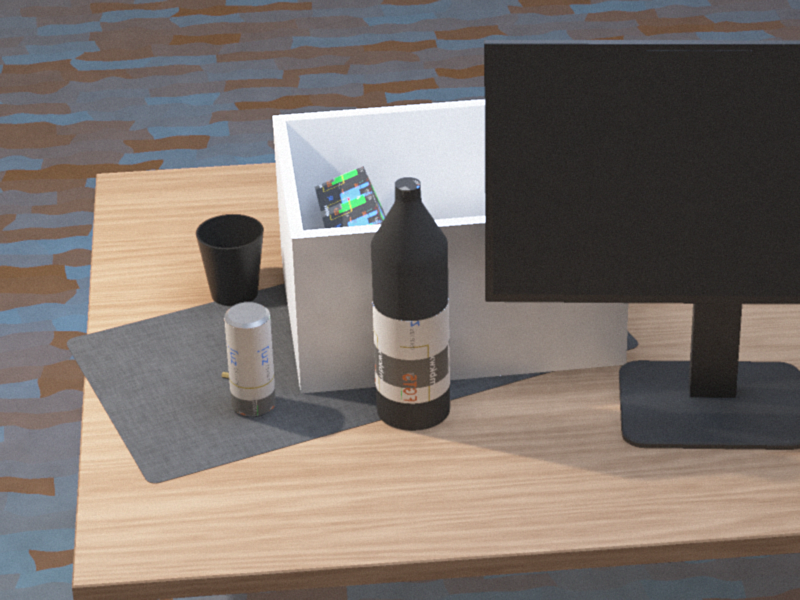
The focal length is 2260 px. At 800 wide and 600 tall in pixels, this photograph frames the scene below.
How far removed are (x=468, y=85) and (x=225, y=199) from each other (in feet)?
6.734

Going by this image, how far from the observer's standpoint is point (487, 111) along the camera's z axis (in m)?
2.482

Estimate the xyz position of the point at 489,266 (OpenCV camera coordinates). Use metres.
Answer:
(0.103, -0.038, 2.592)

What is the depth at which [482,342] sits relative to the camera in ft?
8.928

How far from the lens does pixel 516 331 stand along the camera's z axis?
2.718 metres

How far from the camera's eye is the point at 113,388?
2.749 meters

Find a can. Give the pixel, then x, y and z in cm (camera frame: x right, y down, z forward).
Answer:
(250, 359), at (-17.5, 7.0, 264.1)

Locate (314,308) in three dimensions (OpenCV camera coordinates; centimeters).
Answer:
(-10.1, 1.0, 266.6)

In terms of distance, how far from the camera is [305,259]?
2628 millimetres

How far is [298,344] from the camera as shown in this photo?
2691 mm

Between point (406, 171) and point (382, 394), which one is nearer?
point (382, 394)

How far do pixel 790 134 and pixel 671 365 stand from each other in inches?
15.24

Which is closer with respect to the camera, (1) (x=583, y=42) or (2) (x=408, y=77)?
(1) (x=583, y=42)

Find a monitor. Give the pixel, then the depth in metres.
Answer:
(655, 212), 2.540 metres

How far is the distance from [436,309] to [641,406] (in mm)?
286

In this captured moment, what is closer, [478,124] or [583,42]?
[583,42]

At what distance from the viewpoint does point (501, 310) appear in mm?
2699

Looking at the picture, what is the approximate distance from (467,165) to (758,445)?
0.564 metres

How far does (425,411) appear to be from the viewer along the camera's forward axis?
104.26 inches
